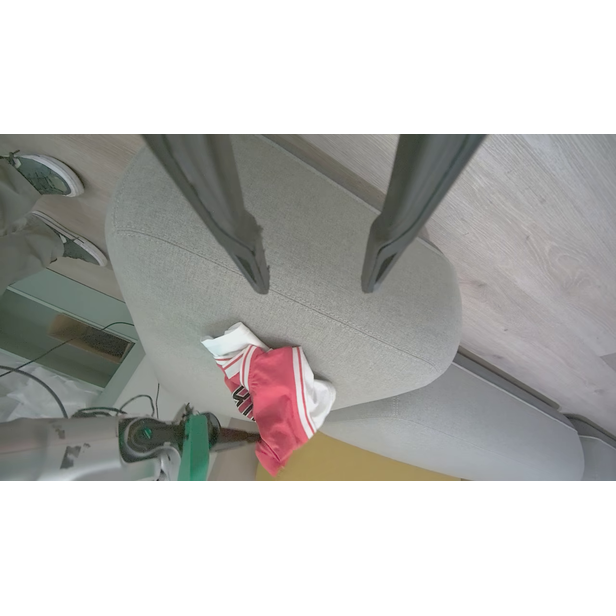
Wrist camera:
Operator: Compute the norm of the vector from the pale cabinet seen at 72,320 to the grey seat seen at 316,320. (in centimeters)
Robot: 150.4 cm.
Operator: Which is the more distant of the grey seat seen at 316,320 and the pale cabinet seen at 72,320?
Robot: The pale cabinet.
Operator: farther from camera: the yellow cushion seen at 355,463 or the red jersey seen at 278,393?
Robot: The yellow cushion.
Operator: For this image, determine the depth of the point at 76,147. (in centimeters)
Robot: 53.1 cm.
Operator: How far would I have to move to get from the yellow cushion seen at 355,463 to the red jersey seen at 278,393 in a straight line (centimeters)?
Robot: 101.7 cm.
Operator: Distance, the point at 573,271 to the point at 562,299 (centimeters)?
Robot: 10.6 cm.
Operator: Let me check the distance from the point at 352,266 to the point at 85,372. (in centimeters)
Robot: 148.6 cm.
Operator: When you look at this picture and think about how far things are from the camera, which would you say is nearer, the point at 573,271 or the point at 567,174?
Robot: The point at 567,174.
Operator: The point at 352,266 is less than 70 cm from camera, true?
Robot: Yep.
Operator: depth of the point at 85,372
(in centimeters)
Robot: 113.8 cm.
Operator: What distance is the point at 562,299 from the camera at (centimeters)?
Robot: 59.4 cm.
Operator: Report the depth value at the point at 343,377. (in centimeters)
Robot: 38.3 cm.
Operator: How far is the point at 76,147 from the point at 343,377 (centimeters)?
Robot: 82.4 cm.
